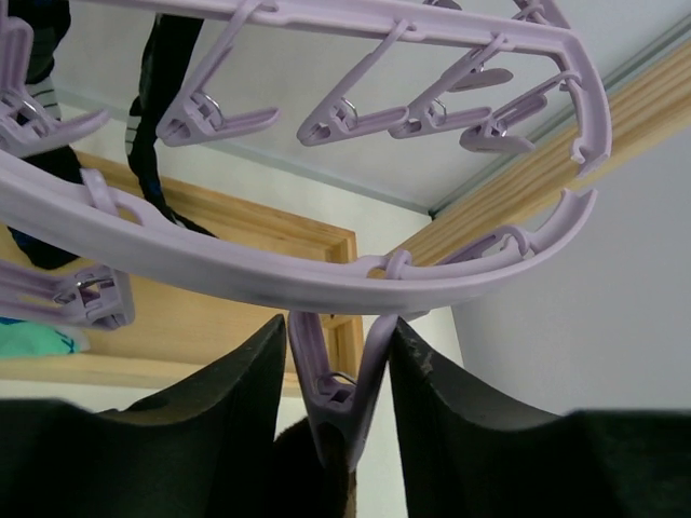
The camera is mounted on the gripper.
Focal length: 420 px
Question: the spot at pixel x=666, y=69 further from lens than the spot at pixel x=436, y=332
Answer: No.

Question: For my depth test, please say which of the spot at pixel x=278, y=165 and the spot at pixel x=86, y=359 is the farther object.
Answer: The spot at pixel x=278, y=165.

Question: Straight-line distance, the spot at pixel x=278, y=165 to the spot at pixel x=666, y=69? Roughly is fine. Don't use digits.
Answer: Fifty-three centimetres.

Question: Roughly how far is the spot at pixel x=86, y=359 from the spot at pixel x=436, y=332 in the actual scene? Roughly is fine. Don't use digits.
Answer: Fifty-two centimetres.

